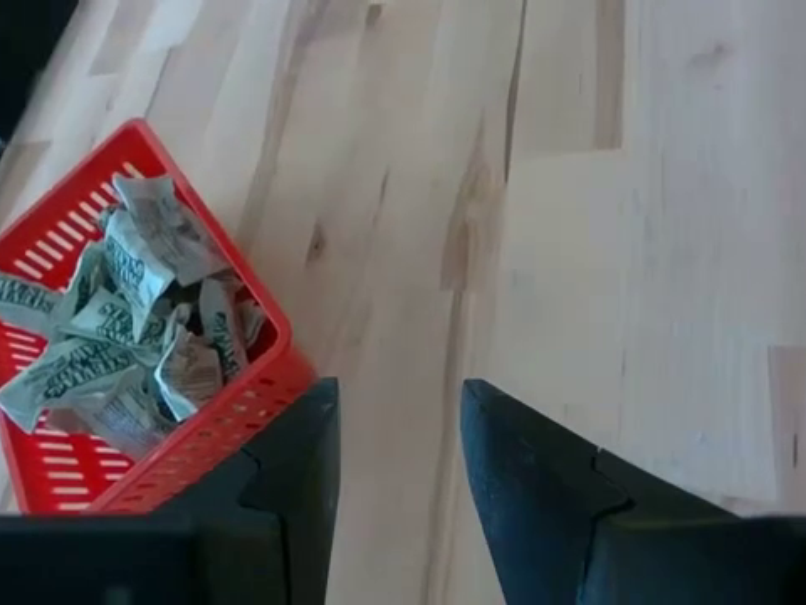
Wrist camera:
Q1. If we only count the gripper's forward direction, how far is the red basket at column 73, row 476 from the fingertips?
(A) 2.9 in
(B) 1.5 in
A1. A

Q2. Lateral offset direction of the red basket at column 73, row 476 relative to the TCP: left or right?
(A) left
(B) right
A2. A

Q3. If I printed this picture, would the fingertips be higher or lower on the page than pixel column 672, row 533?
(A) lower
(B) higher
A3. B

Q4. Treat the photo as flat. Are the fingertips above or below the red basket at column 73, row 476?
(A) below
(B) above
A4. B

